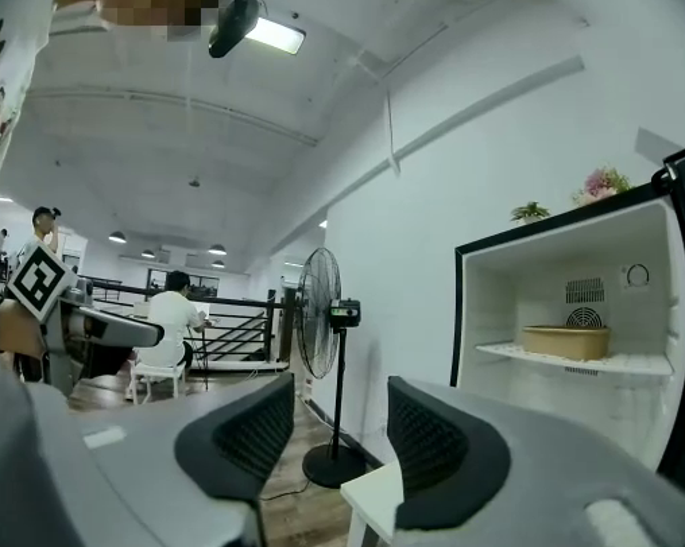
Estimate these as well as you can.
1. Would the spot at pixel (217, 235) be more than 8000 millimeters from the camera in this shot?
No
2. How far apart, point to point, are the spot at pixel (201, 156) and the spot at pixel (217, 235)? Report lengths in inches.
Approximately 80.7 inches.
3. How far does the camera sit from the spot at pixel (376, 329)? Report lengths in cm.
I'd estimate 125.1 centimeters.
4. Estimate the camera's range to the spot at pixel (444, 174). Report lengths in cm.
It's roughly 96.7 centimeters from the lens.
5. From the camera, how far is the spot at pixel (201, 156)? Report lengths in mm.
It's about 2656 millimeters away.
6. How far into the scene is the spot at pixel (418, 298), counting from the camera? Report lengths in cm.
Around 102.1 centimeters.
